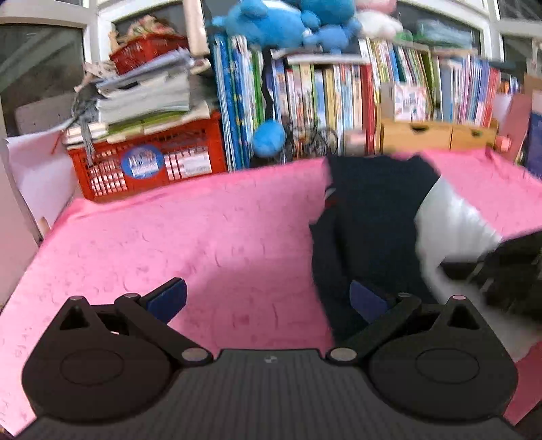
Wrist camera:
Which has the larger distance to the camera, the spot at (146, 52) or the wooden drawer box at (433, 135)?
the wooden drawer box at (433, 135)
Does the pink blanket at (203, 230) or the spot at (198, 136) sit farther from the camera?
the spot at (198, 136)
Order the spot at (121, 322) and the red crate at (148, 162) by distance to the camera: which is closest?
the spot at (121, 322)
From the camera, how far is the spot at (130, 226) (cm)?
approx. 37.0 centimetres
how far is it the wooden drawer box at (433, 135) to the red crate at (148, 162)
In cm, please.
approx. 69.8 centimetres
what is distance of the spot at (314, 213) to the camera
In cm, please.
approx. 35.3 centimetres
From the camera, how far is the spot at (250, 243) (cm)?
approx. 30.6 centimetres
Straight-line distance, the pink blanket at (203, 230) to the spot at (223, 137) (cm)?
approx. 24.6 centimetres
